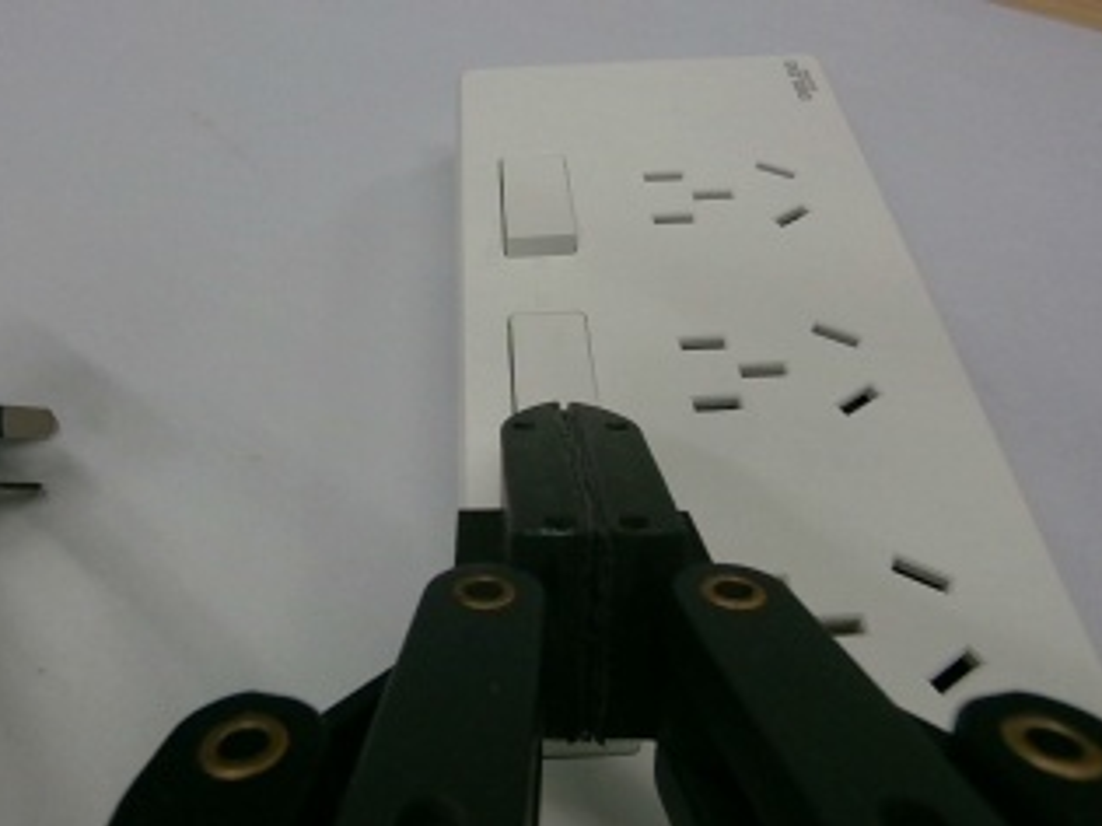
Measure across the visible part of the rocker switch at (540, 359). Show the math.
Physical size ≈ 1.4 cm
Opposite edges: (510, 363), (590, 353)
Size in the image = √((590 - 510)² + (363 - 353)²) = 81 px
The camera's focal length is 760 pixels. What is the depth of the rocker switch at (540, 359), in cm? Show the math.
Depth = focal length × physical size / size in the image = 760 × 1.4 / 81 = 13.1 cm
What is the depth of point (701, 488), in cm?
11.6
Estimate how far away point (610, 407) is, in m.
0.124
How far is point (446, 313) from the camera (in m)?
0.169
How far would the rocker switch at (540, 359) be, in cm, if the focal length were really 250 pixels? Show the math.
Depth = focal length × physical size / size in the image = 250 × 1.4 / 81 = 4.3 cm
